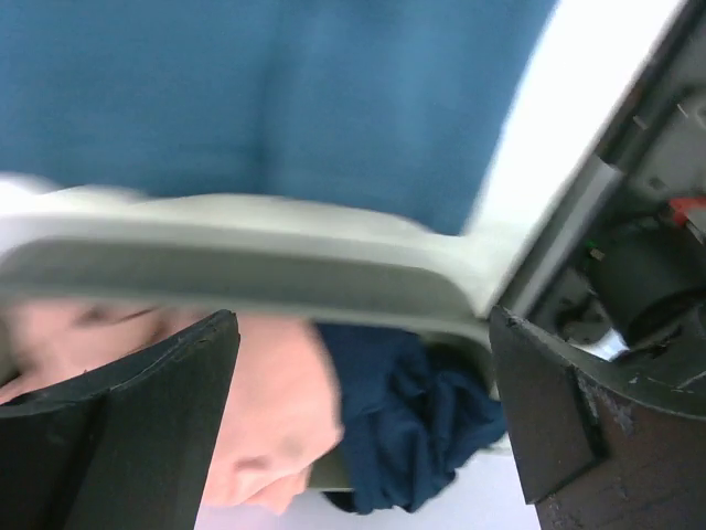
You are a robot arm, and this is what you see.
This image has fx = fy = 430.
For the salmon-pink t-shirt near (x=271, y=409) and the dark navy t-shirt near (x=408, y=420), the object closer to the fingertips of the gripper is the salmon-pink t-shirt.
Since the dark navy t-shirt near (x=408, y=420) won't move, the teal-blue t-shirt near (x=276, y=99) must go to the right in the image to meet it.
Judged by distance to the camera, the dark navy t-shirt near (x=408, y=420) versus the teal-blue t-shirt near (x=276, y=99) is farther.
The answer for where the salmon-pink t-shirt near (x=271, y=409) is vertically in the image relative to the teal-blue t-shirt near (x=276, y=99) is down.
